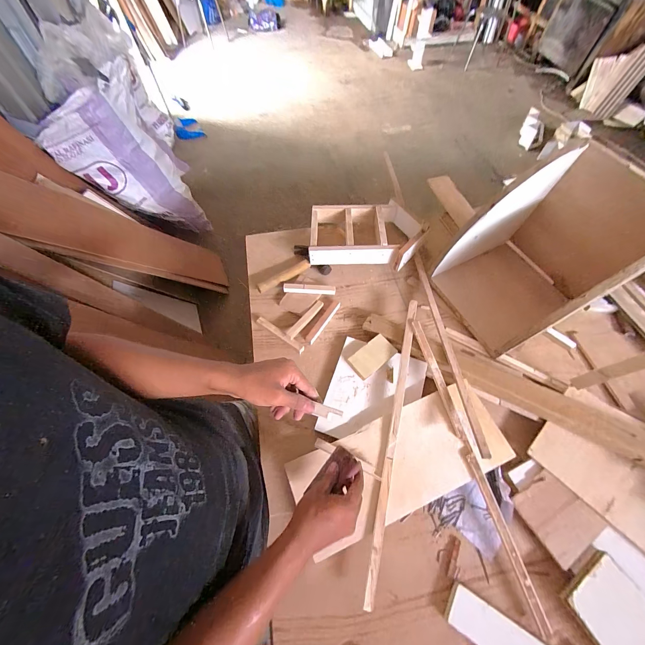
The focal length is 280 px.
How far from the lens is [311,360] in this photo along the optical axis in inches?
27.61

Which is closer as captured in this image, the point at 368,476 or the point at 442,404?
the point at 368,476

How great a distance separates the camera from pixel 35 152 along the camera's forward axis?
1.346 metres

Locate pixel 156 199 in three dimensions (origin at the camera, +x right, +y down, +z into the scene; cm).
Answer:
(-98.5, -73.1, 167.5)

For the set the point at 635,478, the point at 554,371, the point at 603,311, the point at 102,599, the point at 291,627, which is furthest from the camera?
the point at 603,311

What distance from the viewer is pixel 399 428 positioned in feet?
1.959

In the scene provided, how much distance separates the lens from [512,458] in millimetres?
582

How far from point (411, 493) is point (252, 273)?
26.75 inches

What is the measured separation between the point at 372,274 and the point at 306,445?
19.51 inches

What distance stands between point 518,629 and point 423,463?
0.907 ft

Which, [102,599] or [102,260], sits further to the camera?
[102,260]

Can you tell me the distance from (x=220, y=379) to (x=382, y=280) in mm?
583

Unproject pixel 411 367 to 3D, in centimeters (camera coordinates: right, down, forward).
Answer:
(21.3, 10.8, 68.0)

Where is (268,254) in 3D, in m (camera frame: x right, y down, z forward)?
(-0.170, -0.215, 0.890)

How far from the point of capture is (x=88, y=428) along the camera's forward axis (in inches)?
9.33

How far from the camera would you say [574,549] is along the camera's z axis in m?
0.507

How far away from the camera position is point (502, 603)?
0.486 meters

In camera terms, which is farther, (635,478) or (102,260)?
(102,260)

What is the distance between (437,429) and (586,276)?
618 mm

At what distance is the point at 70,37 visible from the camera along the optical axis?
5.234 ft

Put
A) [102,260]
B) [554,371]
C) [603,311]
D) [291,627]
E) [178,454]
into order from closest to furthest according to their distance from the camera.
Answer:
1. [178,454]
2. [291,627]
3. [554,371]
4. [603,311]
5. [102,260]

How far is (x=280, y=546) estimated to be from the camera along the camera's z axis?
37.3 centimetres

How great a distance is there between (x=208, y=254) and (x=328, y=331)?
128.1 cm
